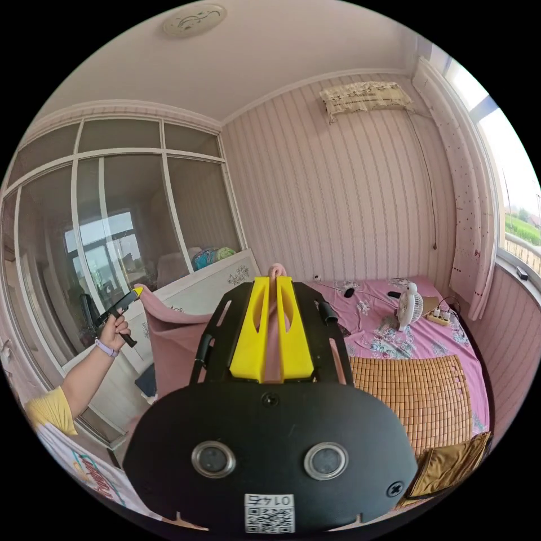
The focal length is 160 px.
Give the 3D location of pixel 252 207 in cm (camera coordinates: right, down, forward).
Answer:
(-29.3, -109.0, 236.6)

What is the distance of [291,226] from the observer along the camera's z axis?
2215 mm

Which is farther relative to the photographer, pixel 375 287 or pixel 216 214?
pixel 216 214

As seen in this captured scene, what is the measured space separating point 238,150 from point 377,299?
289.6 centimetres

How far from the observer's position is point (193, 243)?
6.302 ft

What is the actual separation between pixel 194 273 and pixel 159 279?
42.6 centimetres

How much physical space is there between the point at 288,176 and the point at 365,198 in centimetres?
106.2

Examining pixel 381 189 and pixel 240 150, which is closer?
pixel 381 189

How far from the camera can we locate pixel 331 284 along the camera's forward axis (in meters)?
2.119

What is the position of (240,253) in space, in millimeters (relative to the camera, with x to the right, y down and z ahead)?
(-483, -353, 2430)

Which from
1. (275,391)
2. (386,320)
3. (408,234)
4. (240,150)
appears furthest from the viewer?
(240,150)

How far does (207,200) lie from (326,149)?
1.814 metres

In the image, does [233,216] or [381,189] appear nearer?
[381,189]

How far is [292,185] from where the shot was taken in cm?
196.9

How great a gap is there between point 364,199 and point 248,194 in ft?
5.586

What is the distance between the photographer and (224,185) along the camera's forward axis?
2.324 m

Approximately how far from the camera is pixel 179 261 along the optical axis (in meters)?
1.699

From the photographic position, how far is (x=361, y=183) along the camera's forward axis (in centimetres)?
157.5

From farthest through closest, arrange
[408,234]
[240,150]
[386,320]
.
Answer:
[240,150] → [408,234] → [386,320]

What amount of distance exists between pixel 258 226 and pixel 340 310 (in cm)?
173.5

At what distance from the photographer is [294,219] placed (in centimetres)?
215.7

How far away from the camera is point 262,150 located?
1917mm

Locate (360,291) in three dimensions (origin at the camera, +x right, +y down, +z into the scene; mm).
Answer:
(1089, 183, 1738)
